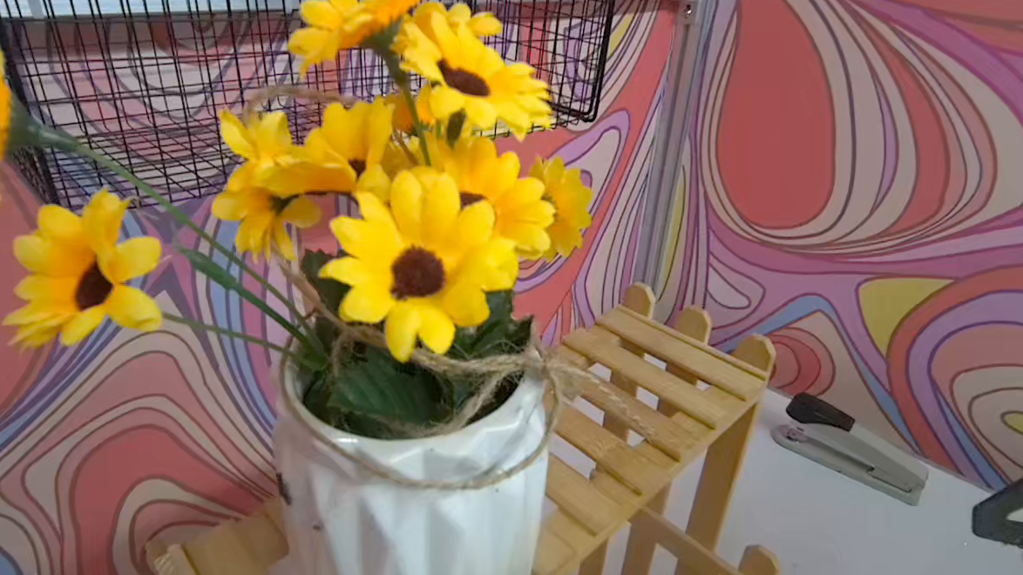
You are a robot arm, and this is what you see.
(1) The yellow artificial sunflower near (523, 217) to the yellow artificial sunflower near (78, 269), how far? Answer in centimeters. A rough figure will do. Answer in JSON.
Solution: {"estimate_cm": 10}
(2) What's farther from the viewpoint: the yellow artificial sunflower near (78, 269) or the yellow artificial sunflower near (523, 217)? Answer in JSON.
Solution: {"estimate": "yellow artificial sunflower near (523, 217)"}
